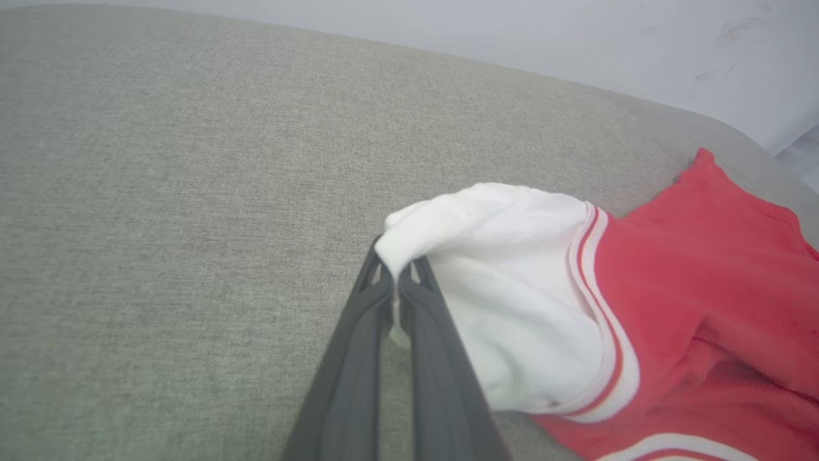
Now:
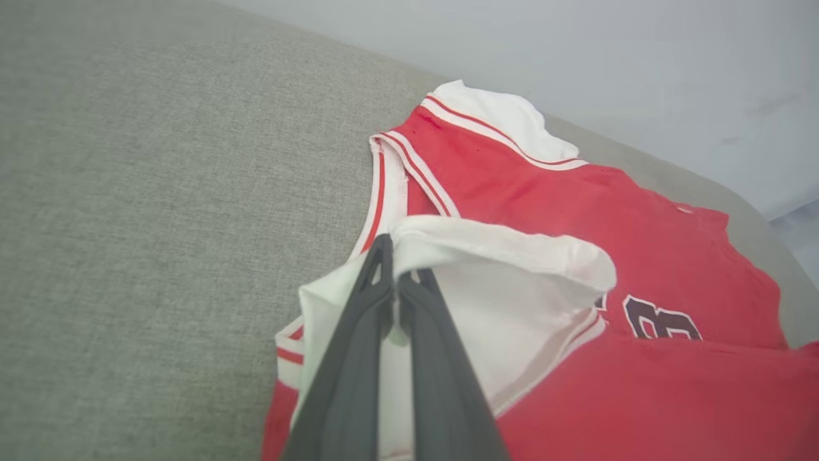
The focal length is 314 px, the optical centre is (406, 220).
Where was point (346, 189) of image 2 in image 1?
[312, 111]
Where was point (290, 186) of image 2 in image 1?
[265, 110]
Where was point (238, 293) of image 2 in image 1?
[226, 173]
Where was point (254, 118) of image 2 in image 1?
[235, 73]
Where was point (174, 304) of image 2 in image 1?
[178, 180]
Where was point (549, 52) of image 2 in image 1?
[503, 16]
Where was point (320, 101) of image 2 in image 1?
[289, 61]
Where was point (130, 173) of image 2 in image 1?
[141, 109]
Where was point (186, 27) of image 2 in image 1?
[177, 26]
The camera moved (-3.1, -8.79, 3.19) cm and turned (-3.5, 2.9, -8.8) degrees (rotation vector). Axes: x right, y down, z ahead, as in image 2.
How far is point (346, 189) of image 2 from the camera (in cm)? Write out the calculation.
In image 1: (312, 111)
Lens distortion: small
With the camera's turn undone = (312, 111) rotated by (3.5, -2.9, 8.8) degrees = (312, 72)
Parallax in y = 72 - 189 = -117 px
Pixels from centre = 72 - 220 = -148 px
Depth = (focal length * move down - pixels from centre * move ahead) / parallax = (314 * (-8.79) - (-148) * 3.19) / (-117) = (-2760.06 - (-472.12)) / (-117) = -2287.94 / (-117) = 19.6 cm
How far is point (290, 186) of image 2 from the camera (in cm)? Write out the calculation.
In image 1: (265, 110)
Lens distortion: small
With the camera's turn undone = (265, 110) rotated by (3.5, -2.9, 8.8) degrees = (263, 62)
Parallax in y = 62 - 186 = -124 px
Pixels from centre = 62 - 220 = -158 px
Depth = (focal length * move down - pixels from centre * move ahead) / parallax = (314 * (-8.79) - (-158) * 3.19) / (-124) = (-2760.06 - (-504.02)) / (-124) = -2256.04 / (-124) = 18.2 cm
